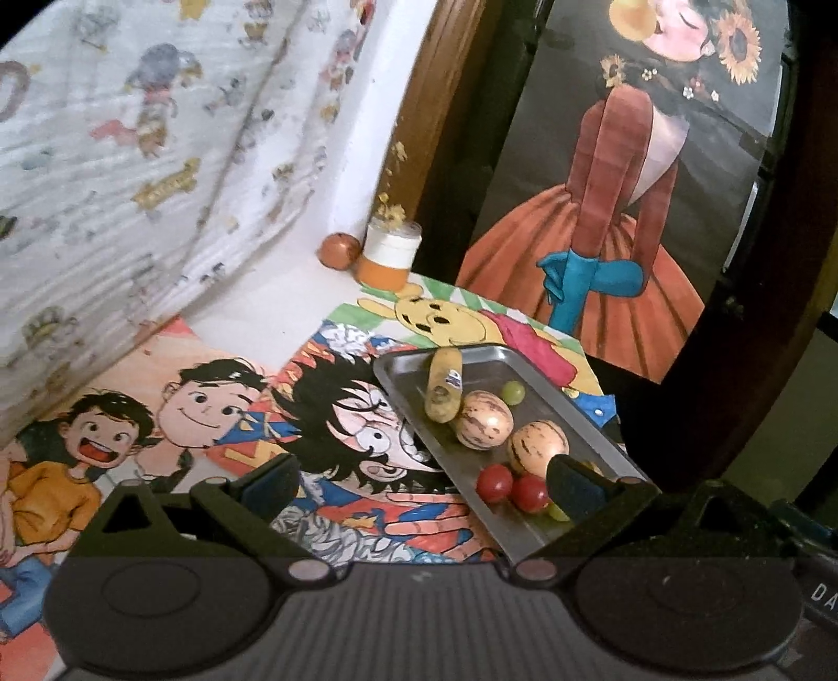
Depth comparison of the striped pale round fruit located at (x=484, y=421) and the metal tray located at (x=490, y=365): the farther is the metal tray.
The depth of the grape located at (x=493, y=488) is 27.1 centimetres.
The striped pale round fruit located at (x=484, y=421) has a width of 4.4 centimetres.
